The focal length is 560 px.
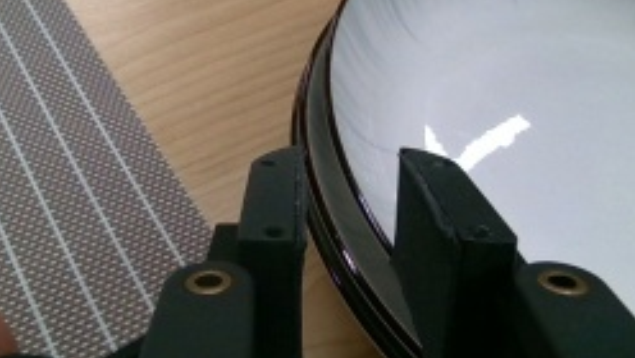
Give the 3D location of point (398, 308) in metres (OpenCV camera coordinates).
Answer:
(0.015, 0.023, 0.102)

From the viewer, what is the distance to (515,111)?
20.0 centimetres

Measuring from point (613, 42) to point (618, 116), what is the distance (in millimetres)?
31

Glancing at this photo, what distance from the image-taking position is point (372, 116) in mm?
177

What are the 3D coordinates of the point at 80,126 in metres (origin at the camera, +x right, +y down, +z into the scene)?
(-0.077, -0.017, 0.177)

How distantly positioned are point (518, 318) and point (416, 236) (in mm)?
23

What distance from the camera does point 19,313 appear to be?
0.140 metres

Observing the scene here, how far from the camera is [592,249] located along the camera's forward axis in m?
0.175

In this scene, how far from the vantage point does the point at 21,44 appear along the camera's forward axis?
19.3cm

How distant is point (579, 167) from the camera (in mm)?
192

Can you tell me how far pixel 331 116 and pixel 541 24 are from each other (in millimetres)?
118

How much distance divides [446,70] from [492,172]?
0.135ft

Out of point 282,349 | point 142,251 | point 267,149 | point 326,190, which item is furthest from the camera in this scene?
point 267,149

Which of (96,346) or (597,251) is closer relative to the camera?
(96,346)

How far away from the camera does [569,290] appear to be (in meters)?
0.071

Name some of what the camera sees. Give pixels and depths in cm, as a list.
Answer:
- plate [605,136]: 19.9 cm

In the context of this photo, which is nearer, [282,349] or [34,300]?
[282,349]

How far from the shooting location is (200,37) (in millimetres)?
211
